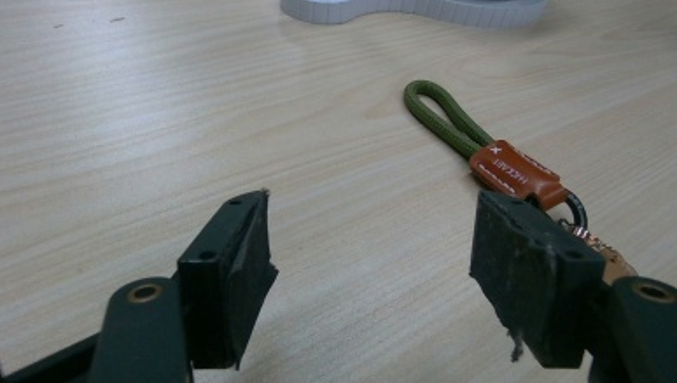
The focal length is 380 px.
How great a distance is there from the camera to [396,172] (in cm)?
17.6

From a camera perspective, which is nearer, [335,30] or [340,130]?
[340,130]

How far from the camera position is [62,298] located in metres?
0.121

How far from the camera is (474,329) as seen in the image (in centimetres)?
12.9

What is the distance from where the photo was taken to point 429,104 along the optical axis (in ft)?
0.710

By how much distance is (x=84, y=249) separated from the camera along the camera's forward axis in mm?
133

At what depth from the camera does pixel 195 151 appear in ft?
0.561

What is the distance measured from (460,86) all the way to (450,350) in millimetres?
166

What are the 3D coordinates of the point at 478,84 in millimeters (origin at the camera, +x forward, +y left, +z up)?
(237, -88, 67)

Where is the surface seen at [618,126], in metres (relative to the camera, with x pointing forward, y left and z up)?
(0.224, -0.168, 0.039)

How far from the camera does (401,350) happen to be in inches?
4.80

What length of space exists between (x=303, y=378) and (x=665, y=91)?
308 millimetres

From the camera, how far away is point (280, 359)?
0.116 m

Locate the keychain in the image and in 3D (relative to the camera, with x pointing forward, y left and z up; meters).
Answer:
(509,168), at (0.163, -0.074, 0.010)

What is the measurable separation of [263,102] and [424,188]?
0.095 metres

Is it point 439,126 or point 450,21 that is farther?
point 450,21

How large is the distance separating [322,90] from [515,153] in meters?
0.107

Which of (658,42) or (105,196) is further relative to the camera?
(658,42)
